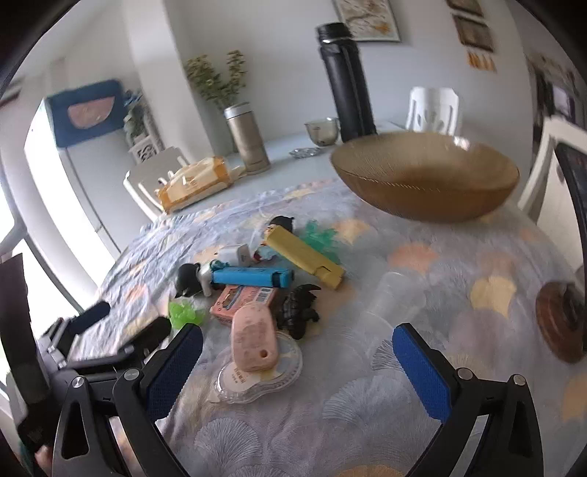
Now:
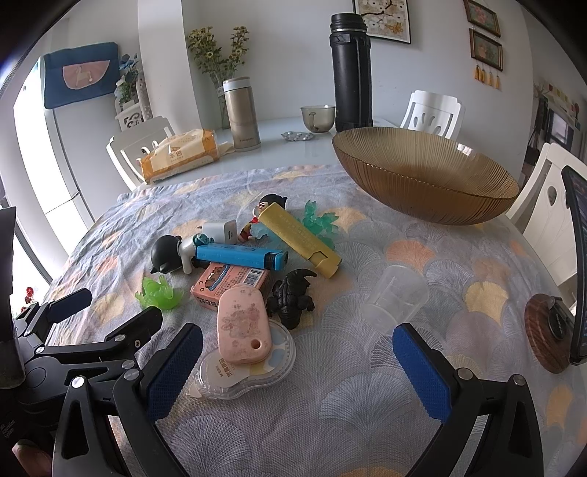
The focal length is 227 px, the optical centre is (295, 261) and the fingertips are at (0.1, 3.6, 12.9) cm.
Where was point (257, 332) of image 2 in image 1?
[265, 343]
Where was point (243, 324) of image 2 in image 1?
[253, 337]
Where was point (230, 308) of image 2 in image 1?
[242, 324]
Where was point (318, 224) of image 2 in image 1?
[319, 241]
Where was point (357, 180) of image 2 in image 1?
[357, 193]
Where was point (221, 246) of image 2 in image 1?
[235, 269]
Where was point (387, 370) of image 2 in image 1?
[388, 373]
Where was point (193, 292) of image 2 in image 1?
[212, 312]
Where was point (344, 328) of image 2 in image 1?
[347, 335]
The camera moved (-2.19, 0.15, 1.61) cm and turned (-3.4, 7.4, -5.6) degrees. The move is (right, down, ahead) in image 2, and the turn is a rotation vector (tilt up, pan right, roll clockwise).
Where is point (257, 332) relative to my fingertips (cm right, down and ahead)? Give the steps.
Same point in image 1: (265, 343)
Lens distortion: small
With the camera's turn undone = (265, 343) rotated by (3.4, -7.4, 5.6) degrees = (228, 325)
Shift in x = 228 − 257 = -29 px
Pixels from centre = 228 − 295 = -67 px
Depth = (focal length × move right − pixels from centre × move ahead) / shift = (227 × (-2.19) − (-67) × 1.61) / (-29) = (-497.13 − (-107.87)) / (-29) = -389.26 / (-29) = 13.4 cm
Right of the camera ≈ -2.3 cm
Down from the camera ≈ 4.4 cm
From the fingertips = (right, down, depth) − fingertips = (-2.3, 4.4, 13.4) − (0.1, 3.6, 12.9) = (-2.4, 0.8, 0.5) cm
If I closed now, would that point be between the fingertips? maybe
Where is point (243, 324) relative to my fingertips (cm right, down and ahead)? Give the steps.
Same point in image 1: (253, 337)
Lens distortion: small
With the camera's turn undone = (253, 337) rotated by (3.4, -7.4, 5.6) degrees = (216, 319)
Shift in x = 216 − 243 = -27 px
Pixels from centre = 216 − 295 = -79 px
Depth = (focal length × move right − pixels from centre × move ahead) / shift = (227 × (-2.19) − (-79) × 1.61) / (-27) = (-497.13 − (-127.19)) / (-27) = -369.94 / (-27) = 13.7 cm
Right of the camera ≈ -3.3 cm
Down from the camera ≈ 4.0 cm
From the fingertips = (right, down, depth) − fingertips = (-3.3, 4.0, 13.7) − (0.1, 3.6, 12.9) = (-3.4, 0.4, 0.8) cm
If I closed now, would that point be between the fingertips? maybe
